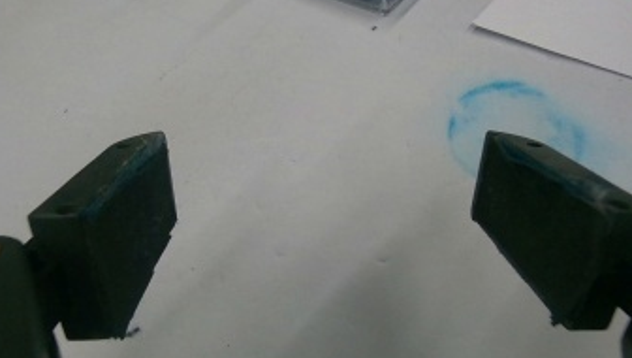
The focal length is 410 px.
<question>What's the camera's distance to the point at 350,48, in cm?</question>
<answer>approx. 19.5 cm</answer>
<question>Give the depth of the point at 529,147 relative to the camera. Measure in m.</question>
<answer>approx. 0.091 m</answer>
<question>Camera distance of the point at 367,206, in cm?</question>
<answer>approx. 15.0 cm</answer>
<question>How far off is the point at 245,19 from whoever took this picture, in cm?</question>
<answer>approx. 22.4 cm</answer>
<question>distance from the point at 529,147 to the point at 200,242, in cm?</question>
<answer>approx. 11.6 cm</answer>
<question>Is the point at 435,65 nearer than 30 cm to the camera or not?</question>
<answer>yes</answer>
